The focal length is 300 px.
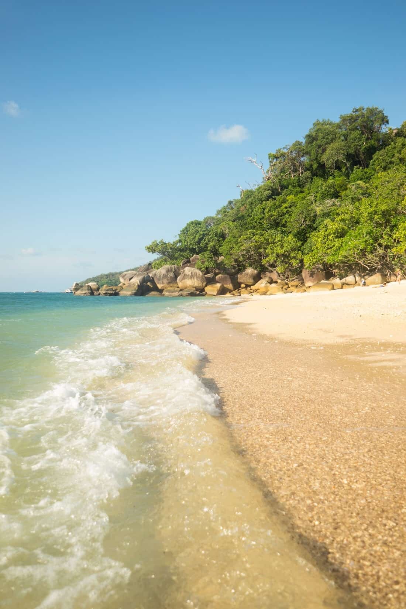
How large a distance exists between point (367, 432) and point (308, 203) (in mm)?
39070

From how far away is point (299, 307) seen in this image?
15.1 m

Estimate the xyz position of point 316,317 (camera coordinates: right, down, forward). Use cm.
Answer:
(412, 47, 1092)

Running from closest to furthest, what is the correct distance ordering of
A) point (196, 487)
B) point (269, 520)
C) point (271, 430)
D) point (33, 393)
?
point (269, 520)
point (196, 487)
point (271, 430)
point (33, 393)

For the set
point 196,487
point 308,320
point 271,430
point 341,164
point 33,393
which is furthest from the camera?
point 341,164

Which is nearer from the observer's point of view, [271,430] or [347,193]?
[271,430]

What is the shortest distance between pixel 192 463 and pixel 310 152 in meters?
58.4

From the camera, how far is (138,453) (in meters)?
2.80

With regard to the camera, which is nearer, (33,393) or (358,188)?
(33,393)

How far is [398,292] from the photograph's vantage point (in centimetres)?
1612

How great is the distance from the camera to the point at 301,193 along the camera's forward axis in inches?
1761

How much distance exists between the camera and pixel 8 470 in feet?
8.47

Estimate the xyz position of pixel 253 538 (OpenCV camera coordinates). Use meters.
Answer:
(0.29, 1.34, 1.72)

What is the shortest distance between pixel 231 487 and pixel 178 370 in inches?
122

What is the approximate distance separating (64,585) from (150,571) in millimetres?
444

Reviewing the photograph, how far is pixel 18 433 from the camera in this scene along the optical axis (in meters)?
3.24

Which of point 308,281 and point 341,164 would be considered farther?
point 341,164

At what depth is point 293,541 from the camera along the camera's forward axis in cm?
170

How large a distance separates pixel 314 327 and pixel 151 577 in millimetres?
8372

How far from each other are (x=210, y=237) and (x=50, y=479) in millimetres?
47454

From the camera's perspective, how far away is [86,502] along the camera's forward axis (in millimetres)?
2160

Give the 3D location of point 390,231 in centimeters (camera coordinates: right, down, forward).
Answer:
(1549, -600, 2498)

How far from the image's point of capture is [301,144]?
171 ft
